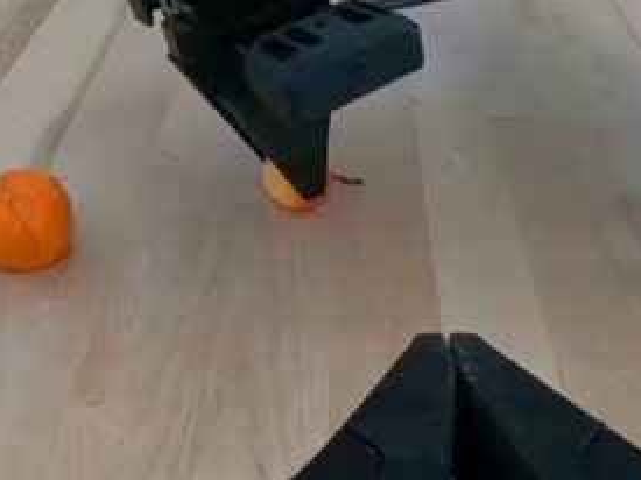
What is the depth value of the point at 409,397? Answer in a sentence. The z-distance from the camera to the point at 409,397 is 8.2 cm.
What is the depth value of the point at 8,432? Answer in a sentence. The z-distance from the camera to the point at 8,432 is 26.3 cm.
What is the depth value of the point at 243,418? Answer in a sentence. The z-distance from the camera to the point at 243,418 is 27.5 cm.
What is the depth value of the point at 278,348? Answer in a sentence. The z-distance from the camera to the point at 278,348 is 30.2 cm.
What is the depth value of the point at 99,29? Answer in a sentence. The z-distance from the camera to the point at 99,29 is 48.8 cm.
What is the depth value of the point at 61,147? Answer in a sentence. The z-distance from the camera to the point at 61,147 is 38.9 cm.
